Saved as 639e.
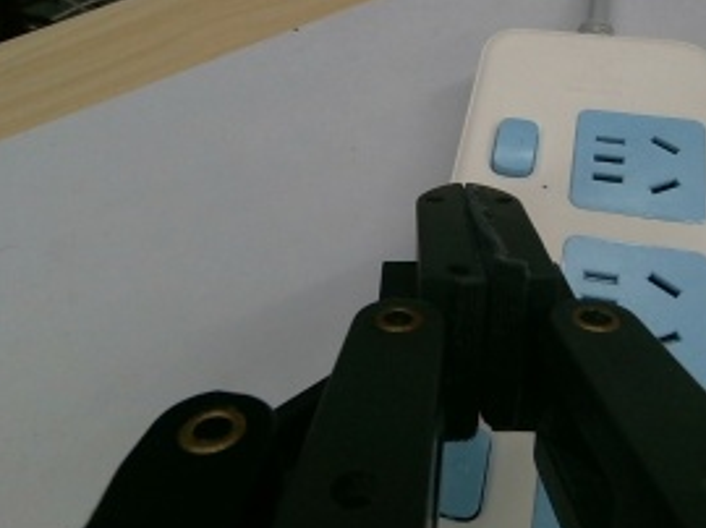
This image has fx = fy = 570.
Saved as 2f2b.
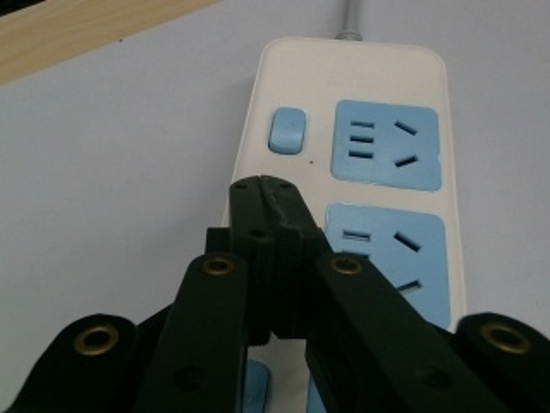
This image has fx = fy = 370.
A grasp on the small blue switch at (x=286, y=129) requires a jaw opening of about 1.1 cm.
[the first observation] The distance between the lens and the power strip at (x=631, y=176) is 14.9 cm.
